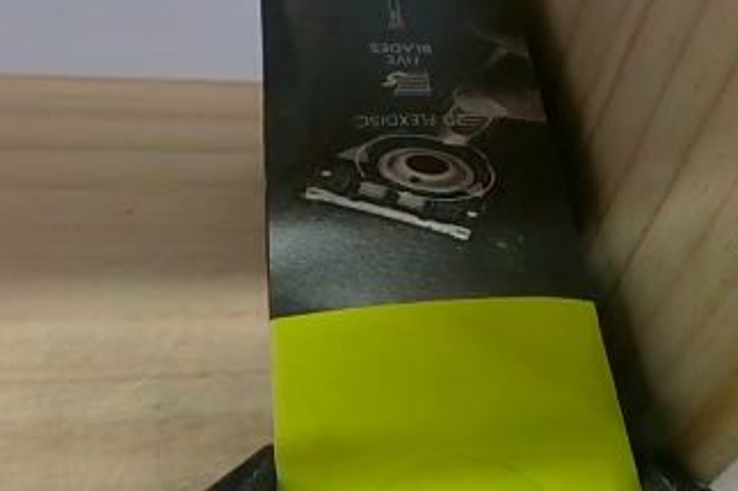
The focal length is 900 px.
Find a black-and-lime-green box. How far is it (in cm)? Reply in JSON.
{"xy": [458, 480], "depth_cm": 12.9}
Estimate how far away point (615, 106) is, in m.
0.162
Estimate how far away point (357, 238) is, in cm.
15.0
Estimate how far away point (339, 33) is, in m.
0.177
